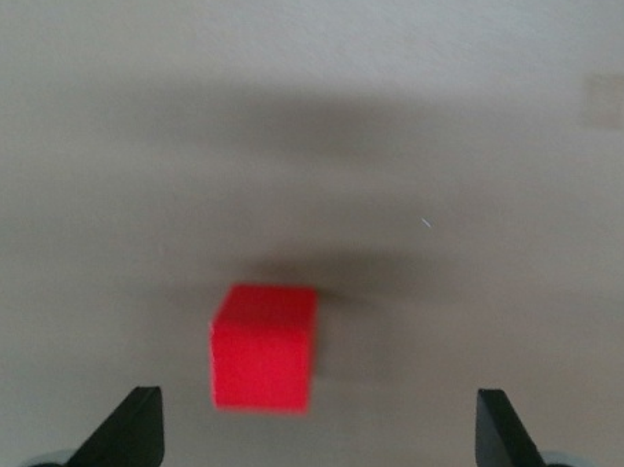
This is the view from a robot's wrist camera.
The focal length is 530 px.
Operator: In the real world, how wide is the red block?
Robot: Something like 0.050 m.
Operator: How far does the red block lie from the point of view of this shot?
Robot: Roughly 0.271 m.
